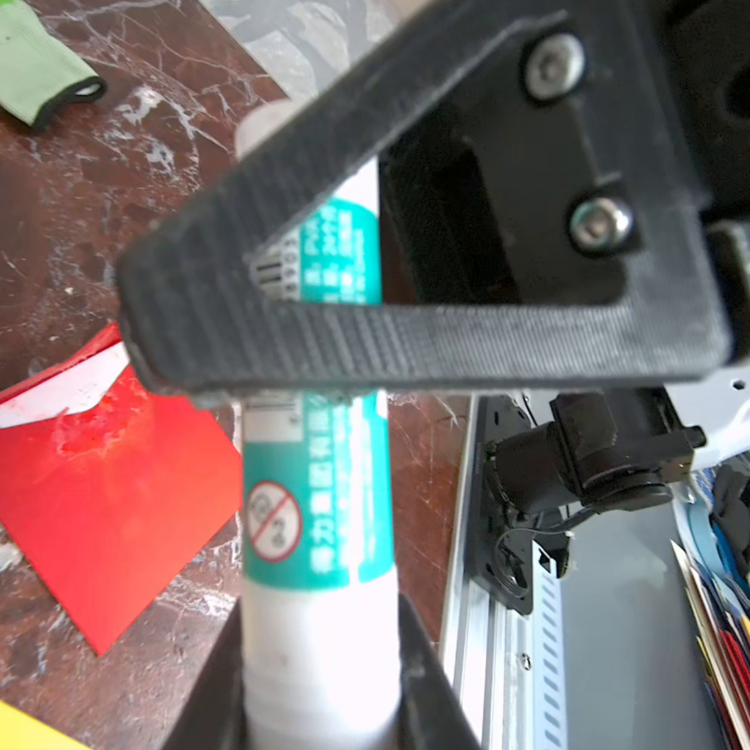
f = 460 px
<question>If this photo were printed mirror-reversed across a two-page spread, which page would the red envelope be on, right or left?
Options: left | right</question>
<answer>right</answer>
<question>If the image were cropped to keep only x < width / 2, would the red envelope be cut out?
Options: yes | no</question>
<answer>no</answer>
